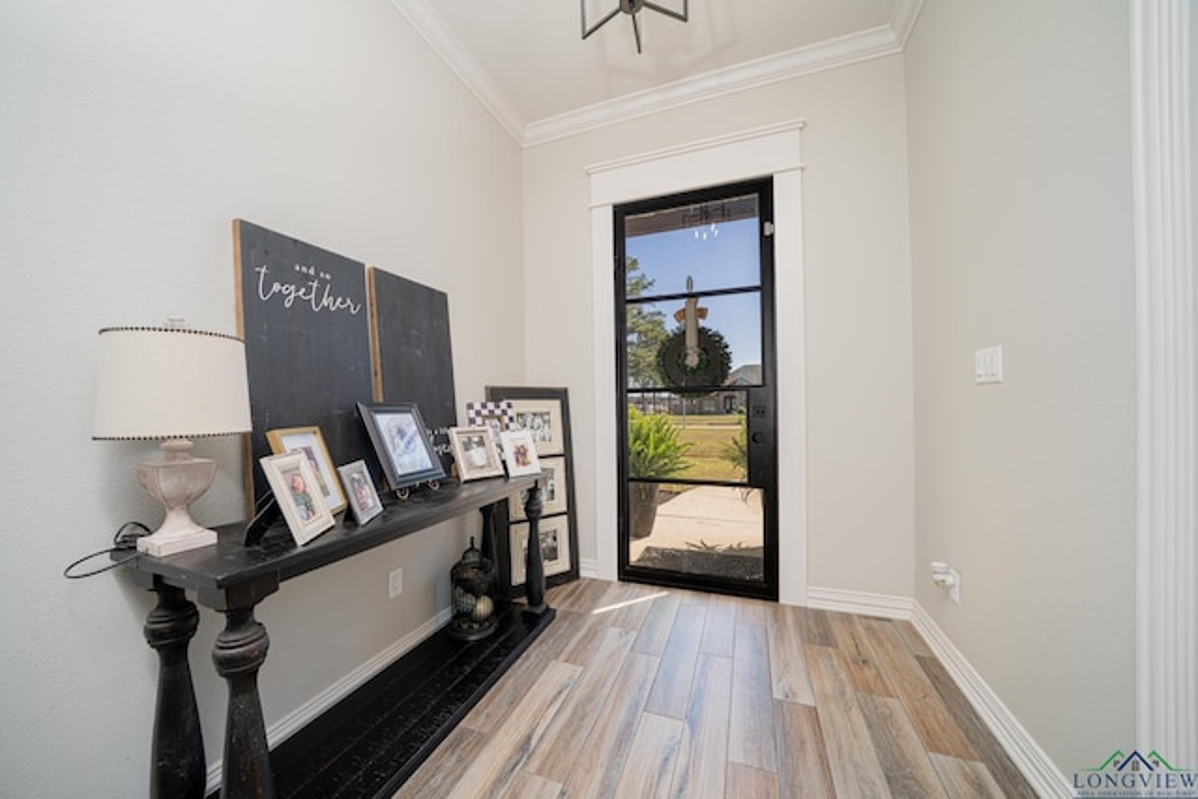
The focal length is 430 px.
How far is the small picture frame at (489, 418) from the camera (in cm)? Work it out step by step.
Edges: (467, 421), (517, 421)
True span ~ 26.6 cm
Apparent span = 517 - 467 = 50 px
Depth = focal length * true span / apparent span = 430 * 26.6 / 50 = 228.8 cm
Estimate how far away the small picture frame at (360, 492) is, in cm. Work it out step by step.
Edges: (350, 462), (370, 520)
True span ~ 18.7 cm
Apparent span = sqrt((370 - 350)**2 + (520 - 462)**2) = 61 px
Depth = focal length * true span / apparent span = 430 * 18.7 / 61 = 131.8 cm
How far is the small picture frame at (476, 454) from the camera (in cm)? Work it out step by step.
Edges: (470, 426), (480, 479)
True span ~ 25.6 cm
Apparent span = sqrt((480 - 470)**2 + (479 - 426)**2) = 54 px
Depth = focal length * true span / apparent span = 430 * 25.6 / 54 = 203.9 cm
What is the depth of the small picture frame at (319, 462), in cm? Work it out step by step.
Edges: (300, 426), (334, 515)
True span ~ 29.2 cm
Apparent span = sqrt((334 - 300)**2 + (515 - 426)**2) = 95 px
Depth = focal length * true span / apparent span = 430 * 29.2 / 95 = 132.2 cm
